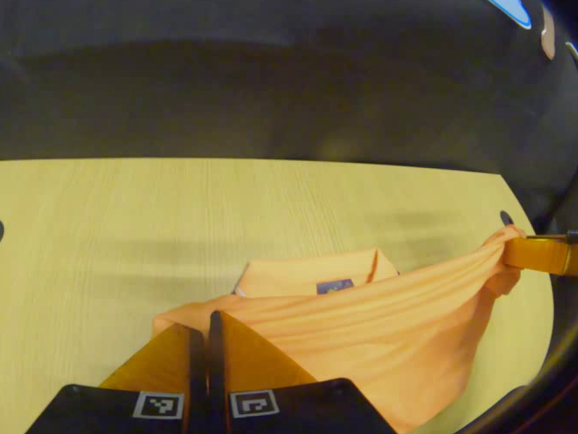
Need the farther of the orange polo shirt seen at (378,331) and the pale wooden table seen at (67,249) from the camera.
the pale wooden table
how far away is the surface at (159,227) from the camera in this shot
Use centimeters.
28.7 cm
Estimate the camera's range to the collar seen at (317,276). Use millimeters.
289 mm
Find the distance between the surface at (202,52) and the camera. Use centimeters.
23.3 cm
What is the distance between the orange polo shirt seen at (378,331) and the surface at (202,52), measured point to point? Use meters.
0.331 m
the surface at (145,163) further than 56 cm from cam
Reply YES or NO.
NO
